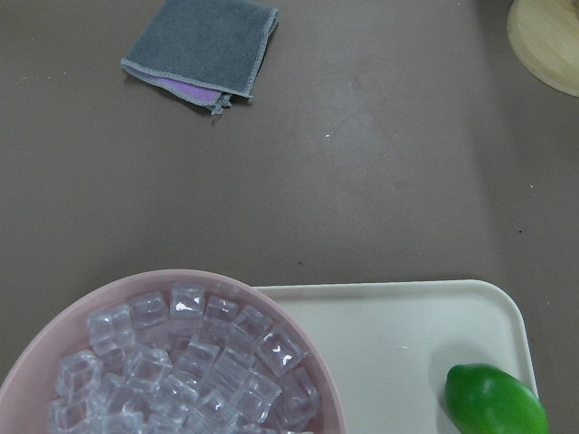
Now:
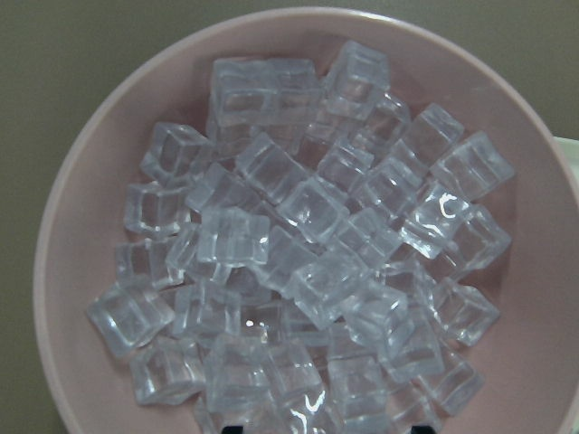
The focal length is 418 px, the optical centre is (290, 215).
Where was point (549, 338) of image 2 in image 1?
out of view
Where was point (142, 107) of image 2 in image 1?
[43, 356]
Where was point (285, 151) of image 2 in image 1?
[156, 355]
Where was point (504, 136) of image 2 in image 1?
[290, 329]
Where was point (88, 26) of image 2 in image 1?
[34, 260]
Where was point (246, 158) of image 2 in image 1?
[128, 367]
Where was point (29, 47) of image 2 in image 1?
out of view
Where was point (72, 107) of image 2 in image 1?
[27, 325]
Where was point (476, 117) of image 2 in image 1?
[272, 315]
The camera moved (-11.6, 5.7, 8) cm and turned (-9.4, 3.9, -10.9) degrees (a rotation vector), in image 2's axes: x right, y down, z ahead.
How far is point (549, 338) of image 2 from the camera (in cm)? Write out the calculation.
Match in image 1: out of view, so can't triangulate
Depth ≈ 16.6 cm
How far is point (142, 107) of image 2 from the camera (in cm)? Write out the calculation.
Match in image 1: (43, 356)
Lens distortion: small
With the camera's turn undone = (43, 356) rotated by (9.4, -3.9, 10.9) degrees = (-4, 236)
Disparity in x = -4 - 142 = -146 px
Pixels from centre = -4 - 290 = -294 px
Depth = (focal length * move right - pixels from centre * move ahead) / disparity = (418 * (-11.6) - (-294) * 8) / (-146) = (-4848.8 - (-2352)) / (-146) = -2496.8 / (-146) = 17.1 cm
